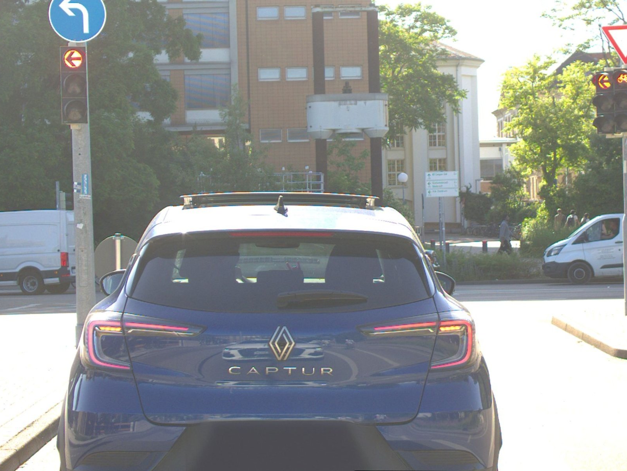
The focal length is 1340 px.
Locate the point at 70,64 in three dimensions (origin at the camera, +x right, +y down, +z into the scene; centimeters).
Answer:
(-945, -659, 5230)

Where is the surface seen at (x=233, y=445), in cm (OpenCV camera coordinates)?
(-30, 78, 507)

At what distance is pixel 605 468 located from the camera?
8020mm

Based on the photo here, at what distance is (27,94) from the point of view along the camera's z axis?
53766mm

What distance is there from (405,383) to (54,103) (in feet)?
163

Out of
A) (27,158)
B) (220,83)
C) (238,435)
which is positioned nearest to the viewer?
(238,435)

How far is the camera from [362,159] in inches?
2737

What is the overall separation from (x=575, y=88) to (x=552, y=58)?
7.23ft

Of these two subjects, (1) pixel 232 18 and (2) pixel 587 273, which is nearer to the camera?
(2) pixel 587 273

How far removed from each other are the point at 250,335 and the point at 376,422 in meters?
0.57

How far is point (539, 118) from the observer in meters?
76.6

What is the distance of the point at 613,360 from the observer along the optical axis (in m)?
13.8

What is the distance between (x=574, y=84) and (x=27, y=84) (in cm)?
3880

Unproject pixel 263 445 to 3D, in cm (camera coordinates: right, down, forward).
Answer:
(-19, 79, 506)

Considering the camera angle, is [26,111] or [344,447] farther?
[26,111]

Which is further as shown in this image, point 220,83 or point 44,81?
point 220,83

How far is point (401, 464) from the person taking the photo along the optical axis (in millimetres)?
4935

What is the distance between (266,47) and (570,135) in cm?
1859

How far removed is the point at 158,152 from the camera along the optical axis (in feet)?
202

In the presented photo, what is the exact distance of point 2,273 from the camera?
40.7 metres

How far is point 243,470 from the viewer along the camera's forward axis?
5.03 metres

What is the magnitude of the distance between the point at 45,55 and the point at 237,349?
48189 mm

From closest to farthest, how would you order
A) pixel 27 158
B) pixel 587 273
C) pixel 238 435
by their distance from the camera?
pixel 238 435 < pixel 587 273 < pixel 27 158
